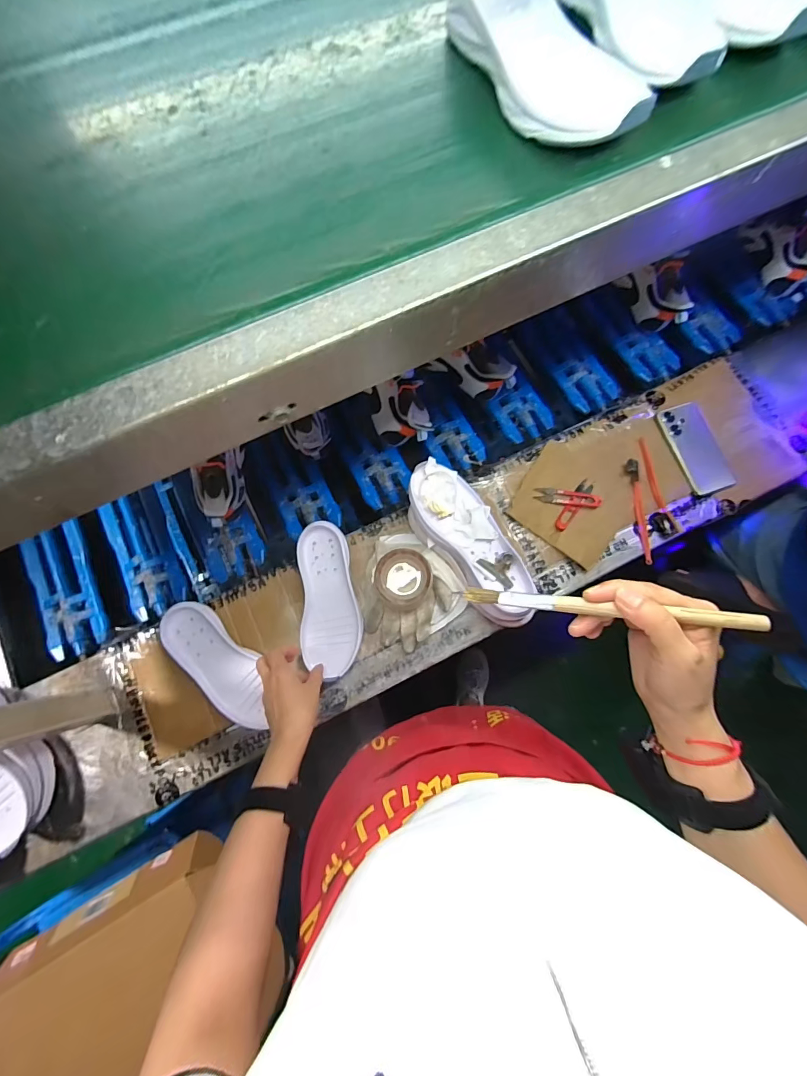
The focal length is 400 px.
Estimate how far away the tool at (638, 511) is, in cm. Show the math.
Opposite edges: (631, 458), (647, 565)
Actual size across the view: about 17.4 cm
Size in the image = sqrt((647 - 631)^2 + (565 - 458)^2) = 108 px
Depth = focal length * actual size / size in the image = 400 * 17.4 / 108 = 64.4 cm
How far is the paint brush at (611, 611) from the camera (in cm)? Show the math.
Opposite edges: (463, 598), (771, 623)
Actual size across the view: about 22.4 cm
Size in the image = sqrt((771 - 463)^2 + (623 - 598)^2) = 309 px
Depth = focal length * actual size / size in the image = 400 * 22.4 / 309 = 29.0 cm
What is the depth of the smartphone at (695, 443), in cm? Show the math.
Opposite edges: (674, 406), (717, 492)
Actual size across the view: about 16.0 cm
Size in the image = sqrt((717 - 674)^2 + (492 - 406)^2) = 96 px
Depth = focal length * actual size / size in the image = 400 * 16.0 / 96 = 66.7 cm
